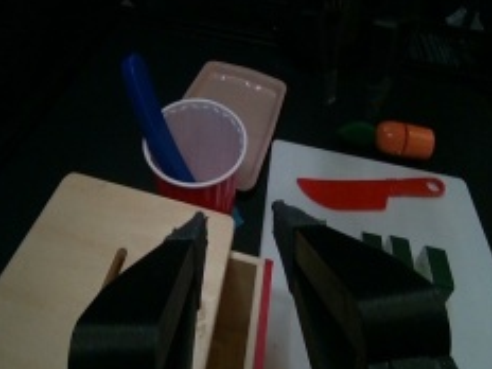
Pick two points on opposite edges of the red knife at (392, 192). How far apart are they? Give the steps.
Physical span ≈ 18.3 cm
Opposite edges: (306, 194), (444, 192)
Span in pixels = √((444 - 306)² + (194 - 192)²) = 138 px
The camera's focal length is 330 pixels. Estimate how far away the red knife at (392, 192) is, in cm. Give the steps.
Depth = focal length × physical span / span in pixels = 330 × 18.3 / 138 = 43.8 cm
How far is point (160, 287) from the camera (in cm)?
8.6
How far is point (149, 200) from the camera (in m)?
0.260
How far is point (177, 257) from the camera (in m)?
0.101
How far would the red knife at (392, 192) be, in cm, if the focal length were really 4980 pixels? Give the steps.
Depth = focal length × physical span / span in pixels = 4980 × 18.3 / 138 = 660.4 cm
